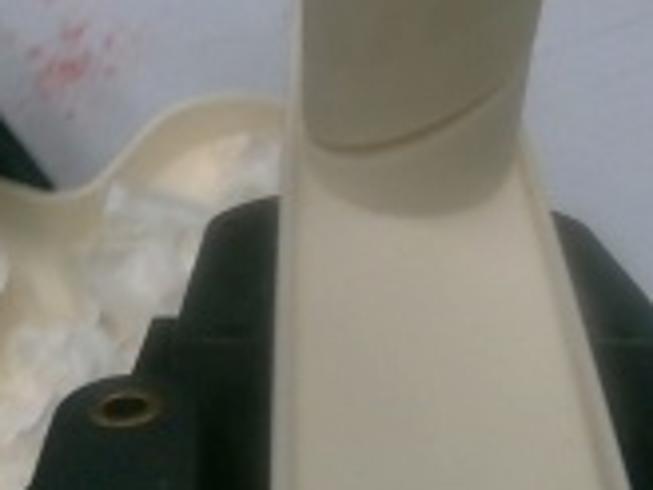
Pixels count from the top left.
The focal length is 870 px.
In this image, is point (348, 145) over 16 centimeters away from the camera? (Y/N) N
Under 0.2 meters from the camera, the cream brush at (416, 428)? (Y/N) Y
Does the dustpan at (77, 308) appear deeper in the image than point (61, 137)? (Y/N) N
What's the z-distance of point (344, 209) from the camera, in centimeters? 9.4 centimeters
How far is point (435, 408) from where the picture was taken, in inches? 3.0 inches
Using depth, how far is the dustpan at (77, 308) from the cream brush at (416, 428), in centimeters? 19.0 centimeters
